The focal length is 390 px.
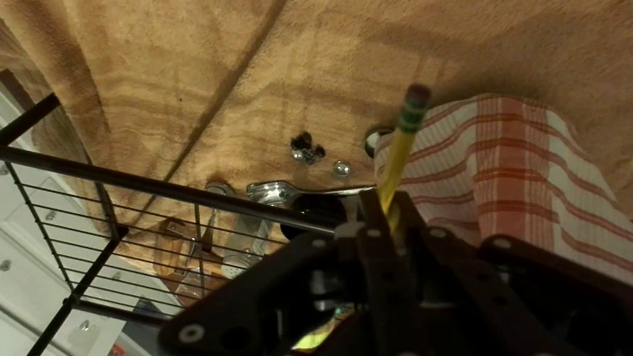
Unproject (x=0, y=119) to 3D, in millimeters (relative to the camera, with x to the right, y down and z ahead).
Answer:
(-1150, -214, 1396)

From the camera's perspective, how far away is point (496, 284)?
95 millimetres

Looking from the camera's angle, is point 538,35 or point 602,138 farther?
point 602,138

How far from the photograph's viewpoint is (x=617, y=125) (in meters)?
0.40

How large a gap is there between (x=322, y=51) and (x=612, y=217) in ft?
0.96

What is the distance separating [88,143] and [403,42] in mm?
386

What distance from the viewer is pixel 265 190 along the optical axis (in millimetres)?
517

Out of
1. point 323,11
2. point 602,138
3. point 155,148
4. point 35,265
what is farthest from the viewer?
point 35,265

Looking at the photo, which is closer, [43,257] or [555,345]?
[555,345]

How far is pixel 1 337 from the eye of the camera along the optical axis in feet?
4.52

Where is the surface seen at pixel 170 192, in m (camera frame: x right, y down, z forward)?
(-0.134, 0.014, 0.352)

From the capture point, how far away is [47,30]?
1.267ft

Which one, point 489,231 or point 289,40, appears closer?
point 489,231

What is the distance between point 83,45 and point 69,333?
1.64m

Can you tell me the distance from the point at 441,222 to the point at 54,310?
179.7cm

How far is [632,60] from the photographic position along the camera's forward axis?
35.2 cm

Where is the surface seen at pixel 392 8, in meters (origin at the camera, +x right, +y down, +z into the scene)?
(0.069, -0.155, 0.354)

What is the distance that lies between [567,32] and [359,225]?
32.2 centimetres

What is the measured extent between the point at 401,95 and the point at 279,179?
0.633 ft

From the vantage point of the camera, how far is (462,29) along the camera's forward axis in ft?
1.17

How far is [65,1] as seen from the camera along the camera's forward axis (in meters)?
0.39

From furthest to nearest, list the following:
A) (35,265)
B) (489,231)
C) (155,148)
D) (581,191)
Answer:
1. (35,265)
2. (155,148)
3. (581,191)
4. (489,231)

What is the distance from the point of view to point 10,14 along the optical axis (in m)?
0.36
